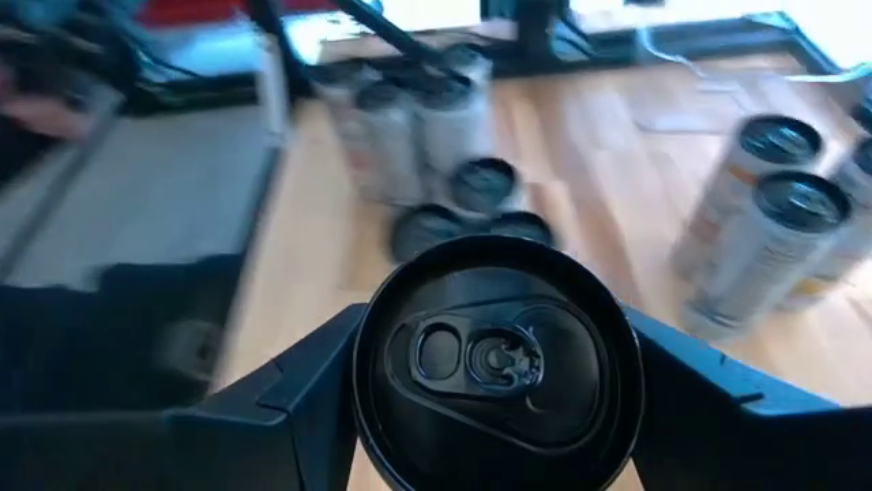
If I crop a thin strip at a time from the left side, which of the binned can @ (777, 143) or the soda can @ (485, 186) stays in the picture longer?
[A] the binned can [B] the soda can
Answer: A
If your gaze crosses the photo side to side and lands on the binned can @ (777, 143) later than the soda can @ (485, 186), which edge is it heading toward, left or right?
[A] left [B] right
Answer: B
